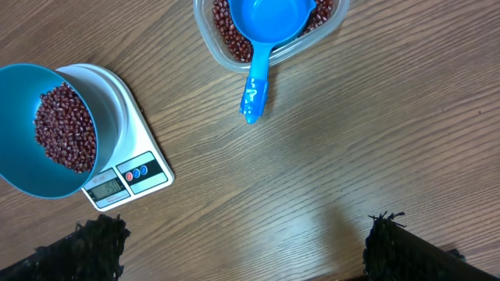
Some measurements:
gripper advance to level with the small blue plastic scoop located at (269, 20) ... 26 centimetres
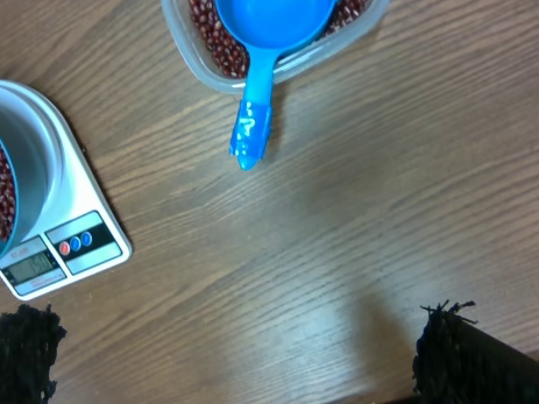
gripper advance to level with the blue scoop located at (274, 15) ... 26 centimetres
